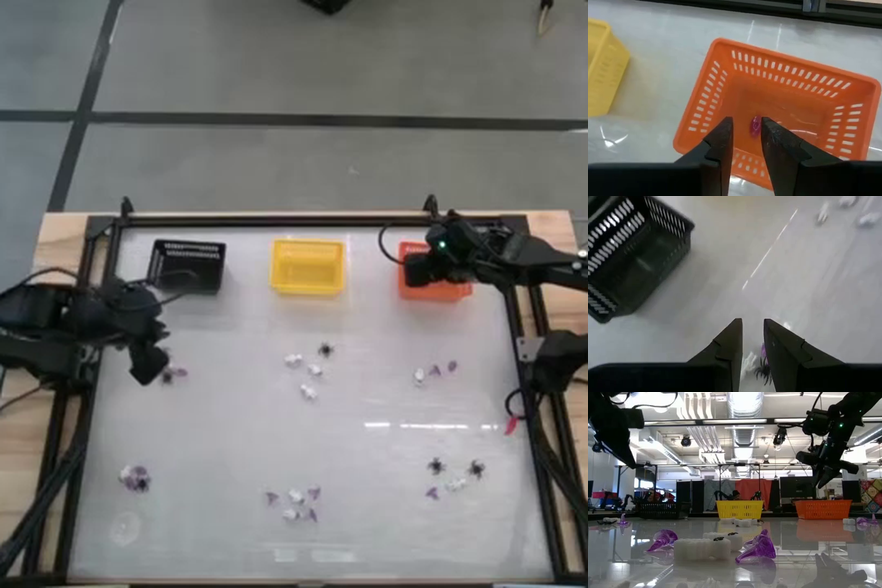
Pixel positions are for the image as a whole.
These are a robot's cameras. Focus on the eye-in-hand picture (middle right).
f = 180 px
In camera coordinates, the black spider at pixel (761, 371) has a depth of 227 millimetres.
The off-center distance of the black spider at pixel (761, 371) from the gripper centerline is 21 millimetres to the right.
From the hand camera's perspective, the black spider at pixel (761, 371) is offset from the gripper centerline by 114 millimetres down.
